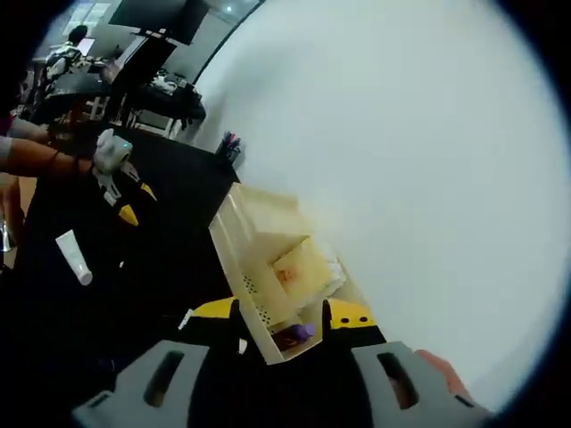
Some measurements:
**How far away from the viewer does the point at (147, 193) sit in m?**
0.352 m

**What is the true 3D distance from the point at (248, 241) to the point at (260, 212) in m?**
0.067 m

**How far away from the viewer does the point at (260, 212) sit in m?**
0.374 m

